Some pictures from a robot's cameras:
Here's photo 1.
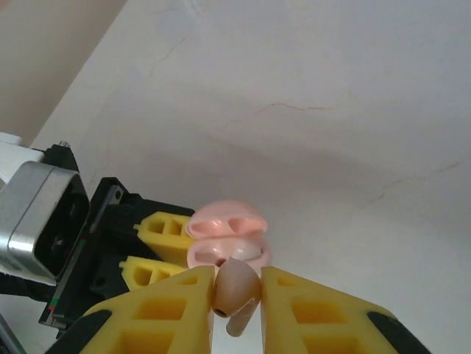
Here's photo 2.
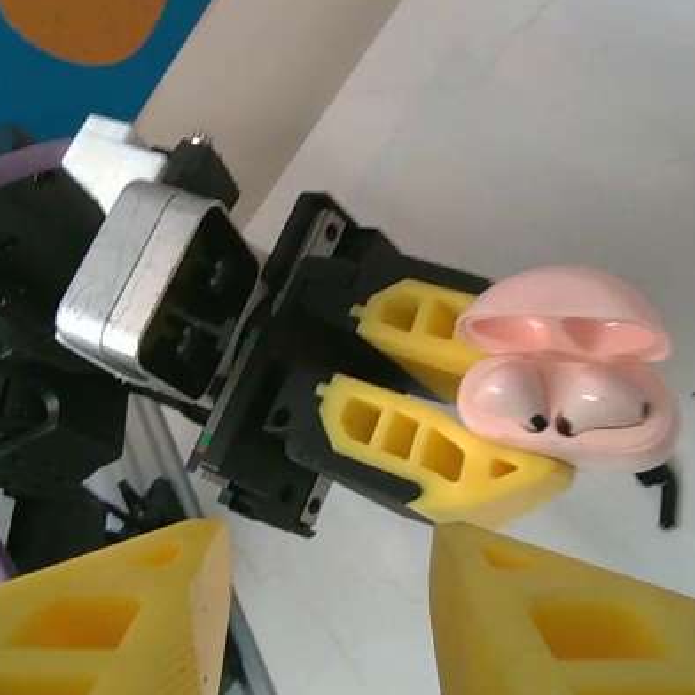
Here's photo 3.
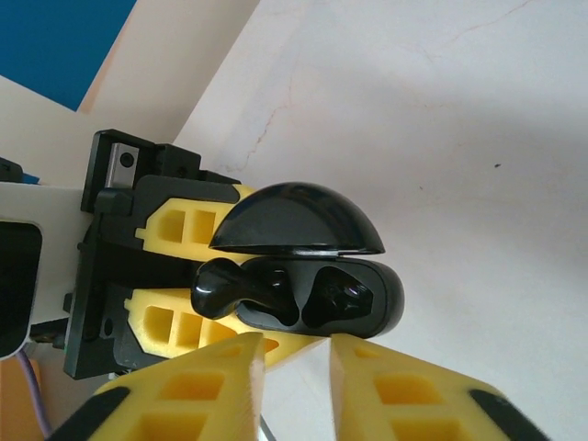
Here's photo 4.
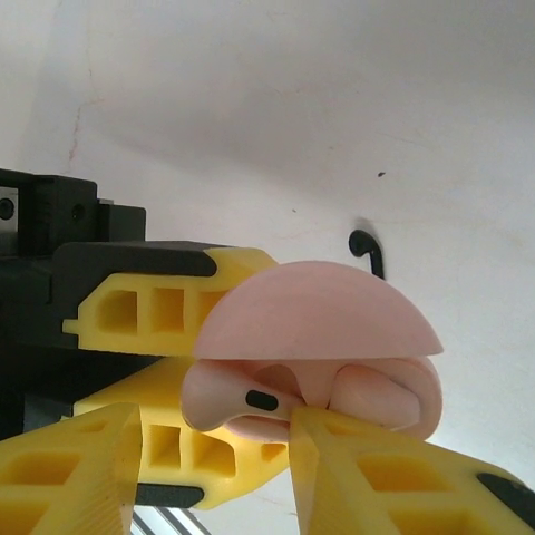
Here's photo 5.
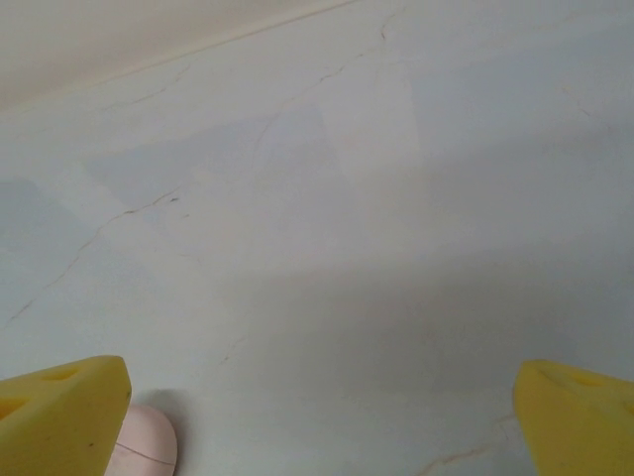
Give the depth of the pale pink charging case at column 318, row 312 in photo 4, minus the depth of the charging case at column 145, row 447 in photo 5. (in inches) -3.6 in
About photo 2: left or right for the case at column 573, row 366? Right
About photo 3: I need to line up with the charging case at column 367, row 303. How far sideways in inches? 0.7 in right
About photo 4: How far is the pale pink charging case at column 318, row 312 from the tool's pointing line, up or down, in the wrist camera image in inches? 1.2 in up
